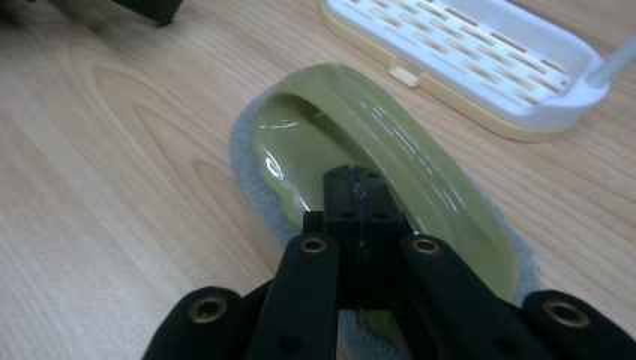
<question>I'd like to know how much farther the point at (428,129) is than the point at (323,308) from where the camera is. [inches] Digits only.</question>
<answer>4.4</answer>
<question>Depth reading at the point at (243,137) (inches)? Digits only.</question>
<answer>6.2</answer>
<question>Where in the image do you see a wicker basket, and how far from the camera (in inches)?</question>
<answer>No wicker basket visible</answer>
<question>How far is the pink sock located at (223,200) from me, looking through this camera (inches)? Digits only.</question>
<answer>Not in this picture</answer>
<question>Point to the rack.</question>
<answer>(480,57)</answer>
